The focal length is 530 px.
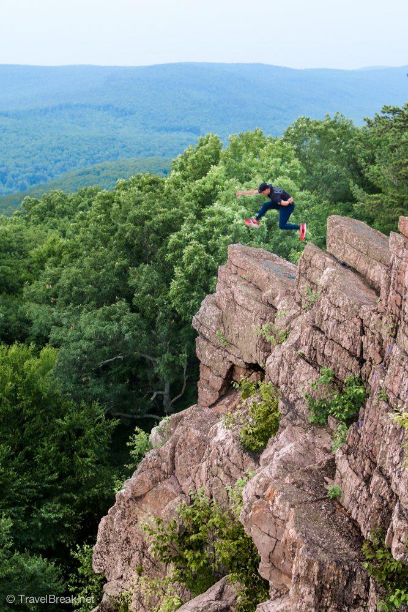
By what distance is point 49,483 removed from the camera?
79.6ft

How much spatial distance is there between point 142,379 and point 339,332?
68.4 feet

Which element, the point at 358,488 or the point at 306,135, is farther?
the point at 306,135

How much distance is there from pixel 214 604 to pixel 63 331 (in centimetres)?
1833

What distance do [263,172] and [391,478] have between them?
25064 millimetres

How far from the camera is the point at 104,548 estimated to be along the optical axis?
1973cm

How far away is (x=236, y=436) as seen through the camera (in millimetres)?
16312

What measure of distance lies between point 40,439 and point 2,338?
39.0ft

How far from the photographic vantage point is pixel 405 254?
12.3 metres

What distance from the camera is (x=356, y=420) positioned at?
1384 cm

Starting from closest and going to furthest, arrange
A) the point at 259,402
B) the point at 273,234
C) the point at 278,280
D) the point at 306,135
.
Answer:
the point at 259,402
the point at 278,280
the point at 273,234
the point at 306,135

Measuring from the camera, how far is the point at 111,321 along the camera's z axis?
2881 centimetres

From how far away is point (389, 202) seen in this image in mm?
32938

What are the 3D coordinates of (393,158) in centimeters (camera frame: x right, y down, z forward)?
(1390, -1083, 3916)

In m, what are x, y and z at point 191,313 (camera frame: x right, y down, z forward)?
(-0.68, 0.41, 28.42)

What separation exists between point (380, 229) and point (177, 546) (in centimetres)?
2473

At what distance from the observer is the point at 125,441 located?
32719 millimetres

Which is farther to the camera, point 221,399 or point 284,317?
point 221,399

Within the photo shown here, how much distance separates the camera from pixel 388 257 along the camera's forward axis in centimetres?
1638

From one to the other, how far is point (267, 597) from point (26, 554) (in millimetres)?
11872

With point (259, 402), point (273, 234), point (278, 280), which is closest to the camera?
point (259, 402)

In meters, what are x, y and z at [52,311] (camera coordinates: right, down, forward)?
(-8.84, 0.30, 31.27)

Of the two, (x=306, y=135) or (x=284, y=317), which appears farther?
(x=306, y=135)
